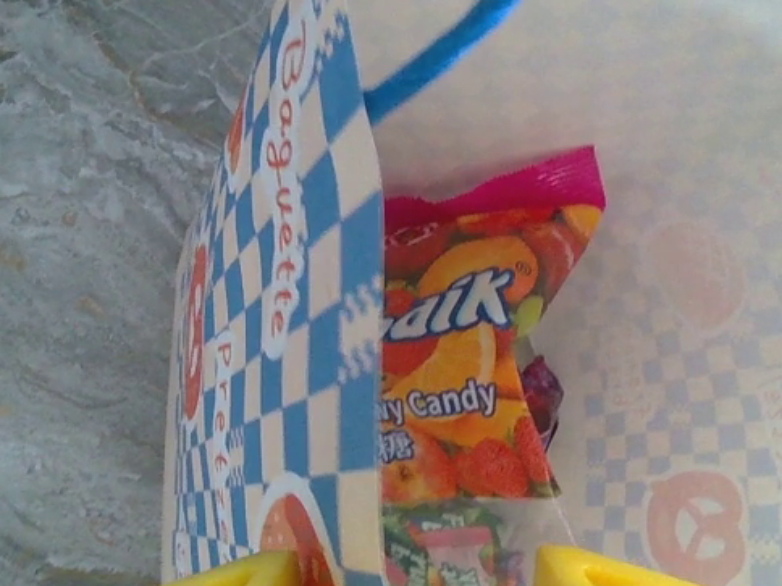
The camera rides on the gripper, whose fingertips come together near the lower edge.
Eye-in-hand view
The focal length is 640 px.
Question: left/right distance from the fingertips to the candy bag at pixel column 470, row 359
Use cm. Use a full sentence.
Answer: The arm's lateral step to align the jaws with the candy bag at pixel column 470, row 359 is 1.9 centimeters right.

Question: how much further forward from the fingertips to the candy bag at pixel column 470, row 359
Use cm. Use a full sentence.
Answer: Only counting the approach direction, the candy bag at pixel column 470, row 359 is forward of the fingertip plane by 11.8 centimeters.

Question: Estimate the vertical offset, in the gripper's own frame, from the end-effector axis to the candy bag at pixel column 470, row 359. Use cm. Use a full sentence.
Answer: In the gripper's frame, the vertical correction needed to align with the candy bag at pixel column 470, row 359 is 2.4 centimeters down.

